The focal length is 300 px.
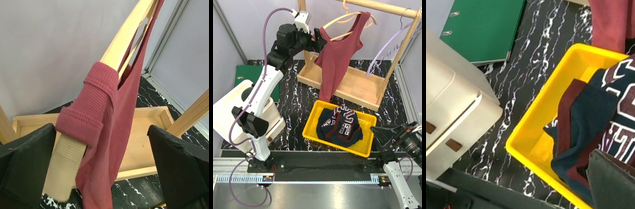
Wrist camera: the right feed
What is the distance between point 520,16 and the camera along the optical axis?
0.871 meters

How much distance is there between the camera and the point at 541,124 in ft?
1.987

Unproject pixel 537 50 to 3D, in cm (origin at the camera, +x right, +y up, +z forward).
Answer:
(1.6, 13.2, 75.6)

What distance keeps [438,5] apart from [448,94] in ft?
1.613

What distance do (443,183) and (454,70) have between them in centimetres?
28.9

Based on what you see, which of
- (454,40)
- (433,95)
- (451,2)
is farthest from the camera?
(451,2)

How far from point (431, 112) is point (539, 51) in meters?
0.299

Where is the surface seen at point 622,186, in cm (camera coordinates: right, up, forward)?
(3.1, -2.8, 10.6)

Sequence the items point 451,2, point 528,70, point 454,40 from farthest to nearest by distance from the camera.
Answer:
point 451,2 > point 454,40 > point 528,70

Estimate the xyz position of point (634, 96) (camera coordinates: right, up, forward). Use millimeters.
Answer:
(139, 11, 422)

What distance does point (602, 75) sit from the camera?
1.617 feet

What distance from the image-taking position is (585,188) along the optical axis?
38.8 cm

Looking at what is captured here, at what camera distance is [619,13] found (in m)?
0.554

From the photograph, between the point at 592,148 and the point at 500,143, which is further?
the point at 500,143

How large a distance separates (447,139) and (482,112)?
0.105 metres

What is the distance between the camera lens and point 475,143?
0.732 m

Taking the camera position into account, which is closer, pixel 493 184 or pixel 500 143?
pixel 493 184

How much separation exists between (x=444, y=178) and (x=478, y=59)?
33.9 centimetres

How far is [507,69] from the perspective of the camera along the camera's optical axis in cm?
79.4

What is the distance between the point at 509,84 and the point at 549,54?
0.122 metres

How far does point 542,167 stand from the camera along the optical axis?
53.6 cm

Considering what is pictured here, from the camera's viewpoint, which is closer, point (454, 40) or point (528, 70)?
point (528, 70)

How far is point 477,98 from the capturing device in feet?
2.224
